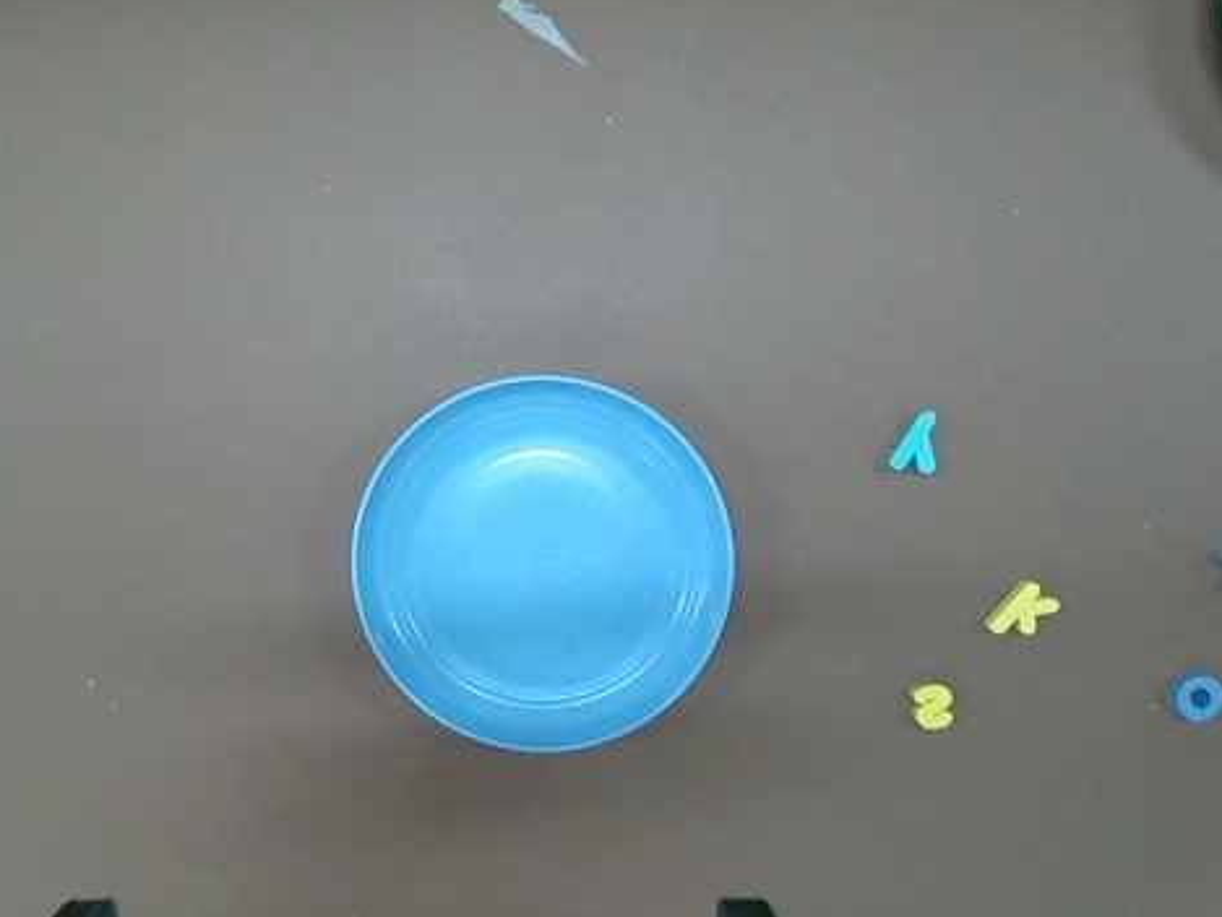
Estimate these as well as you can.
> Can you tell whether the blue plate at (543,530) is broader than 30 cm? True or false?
False.
